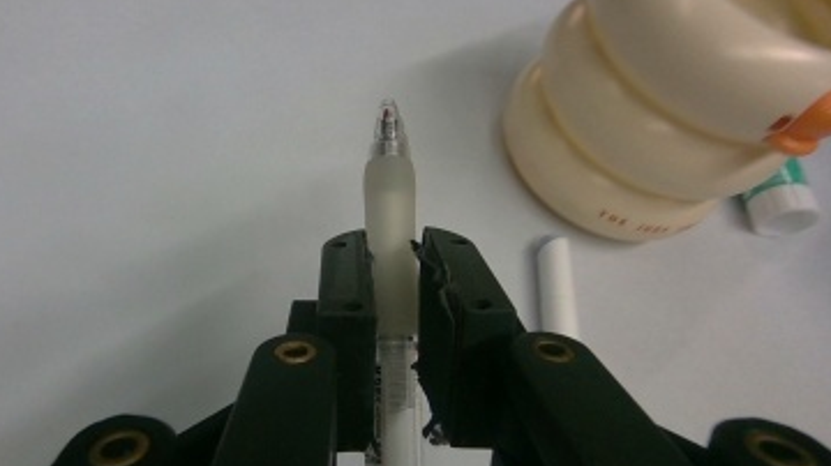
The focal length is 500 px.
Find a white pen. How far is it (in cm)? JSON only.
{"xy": [555, 284], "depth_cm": 19.9}
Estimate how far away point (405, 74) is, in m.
0.247
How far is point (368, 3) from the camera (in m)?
0.267
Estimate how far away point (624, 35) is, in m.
0.162
